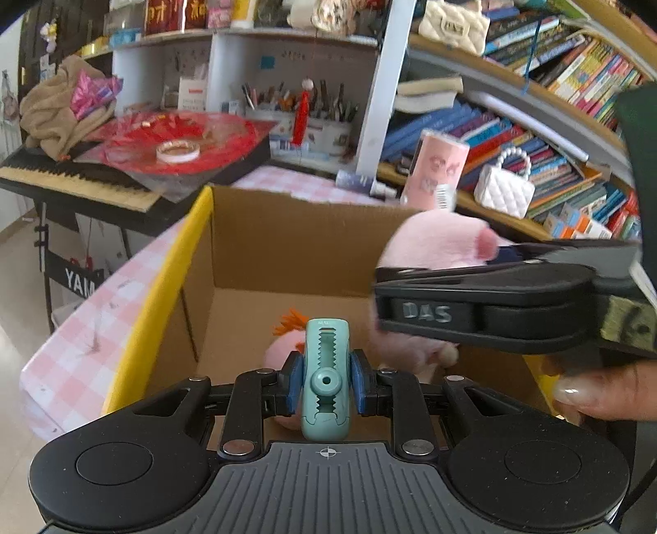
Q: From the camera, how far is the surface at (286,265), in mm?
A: 300 millimeters
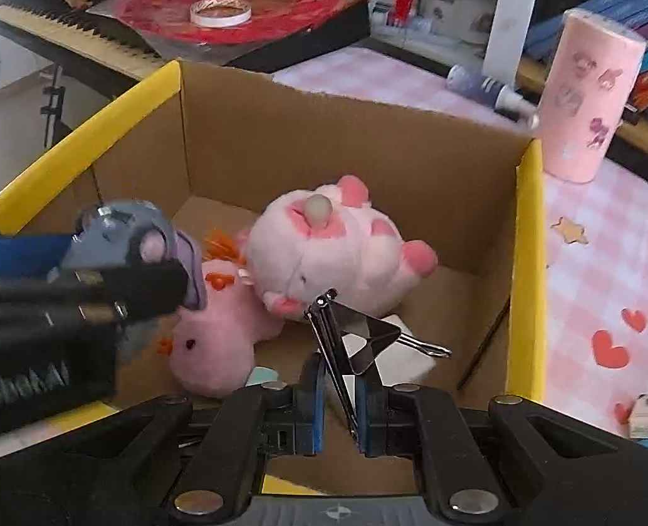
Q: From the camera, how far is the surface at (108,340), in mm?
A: 90 millimeters
